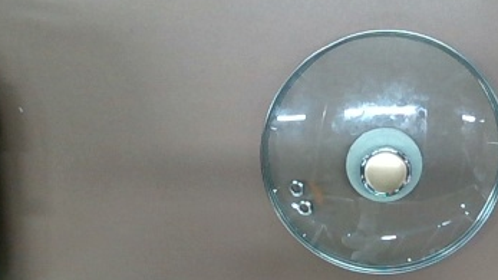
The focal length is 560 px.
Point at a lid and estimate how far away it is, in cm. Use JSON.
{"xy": [386, 145], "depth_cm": 50.1}
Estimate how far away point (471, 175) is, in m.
0.548
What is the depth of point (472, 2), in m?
0.502
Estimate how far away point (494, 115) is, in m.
0.530
